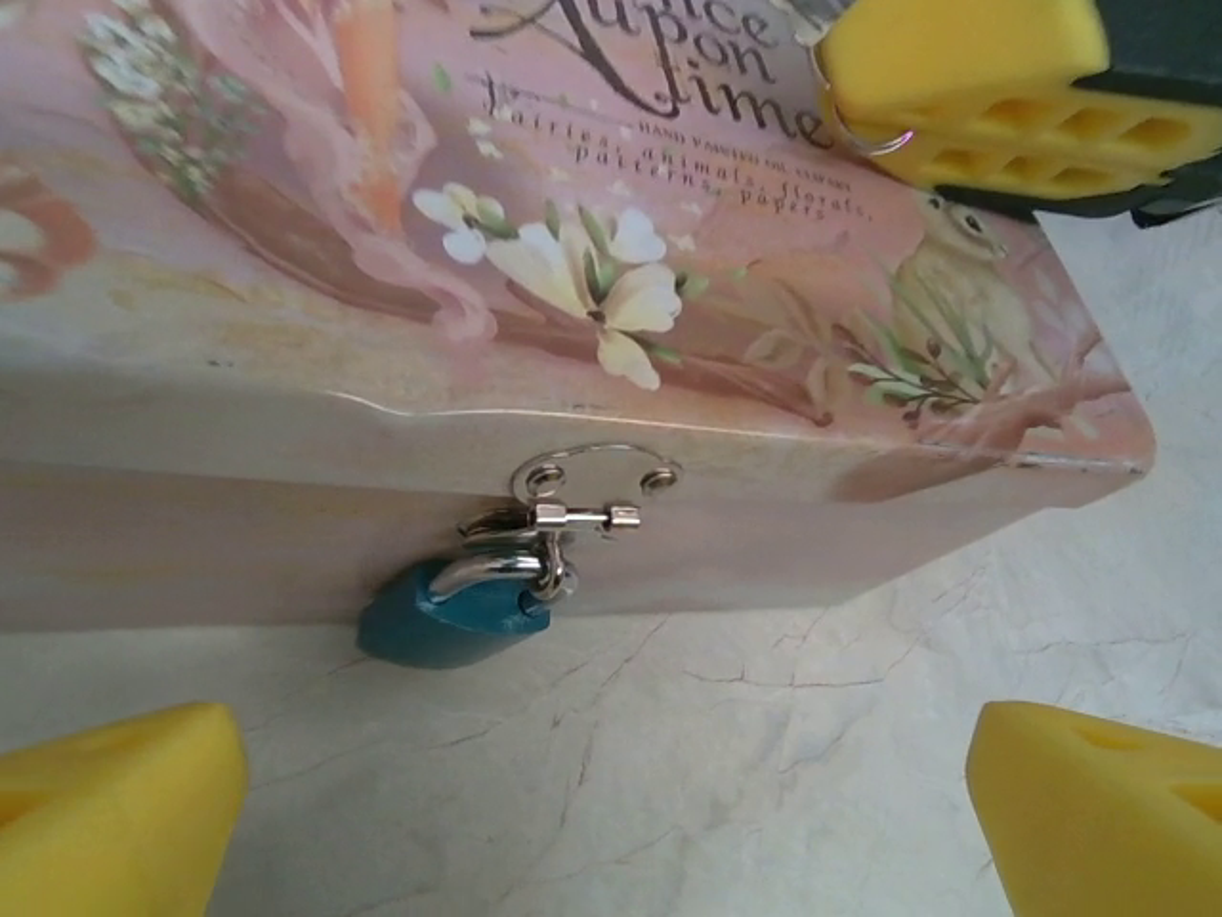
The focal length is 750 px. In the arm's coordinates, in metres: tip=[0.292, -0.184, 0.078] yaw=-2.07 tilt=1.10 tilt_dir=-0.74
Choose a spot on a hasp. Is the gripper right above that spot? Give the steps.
Hasp: at (583, 514)
Spot straight below the gripper: (462, 817)
Error right in the image ≈ -0.006 m, ignoring height (the point only appears right of the landing spot because of the viewpoint)
Error up in the image ≈ 0.029 m
Image right, in the arm's axes = (cos(yaw), sin(yaw)) = (cos(-2.07), sin(-2.07)) = (-0.479, -0.878)
Image up, in the arm's axes = (-sin(yaw), cos(yaw)) = (0.878, -0.479)
Move = error right · image right + error up · image up = -0.006 · (-0.479, -0.878) + 0.029 · (0.878, -0.479) = (0.028, -0.009) m
New position = tip + move = (0.292, -0.184) + (0.028, -0.009) = (0.320, -0.193) m
Length of the move = √(0.028² + (-0.009)²) = 0.029 m
Lined up (within 0.02 m)? 0.029 ≥ 0.02, so no
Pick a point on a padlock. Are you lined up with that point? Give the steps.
Padlock: at (449, 616)
Spot straight below the gripper: (462, 817)
Error right in the image ≈ -0.015 m
Error up in the image ≈ 0.025 m
Image right, in the arm's axes = (cos(yaw), sin(yaw)) = (cos(-2.07), sin(-2.07)) = (-0.479, -0.878)
Image up, in the arm's axes = (-sin(yaw), cos(yaw)) = (0.878, -0.479)
Move = error right · image right + error up · image up = -0.015 · (-0.479, -0.878) + 0.025 · (0.878, -0.479) = (0.029, 0.001) m
New position = tip + move = (0.292, -0.184) + (0.029, 0.001) = (0.321, -0.183) m
Length of the move = √(0.029² + 0.001²) = 0.029 m
Lined up (within 0.02 m)? 0.029 ≥ 0.02, so no
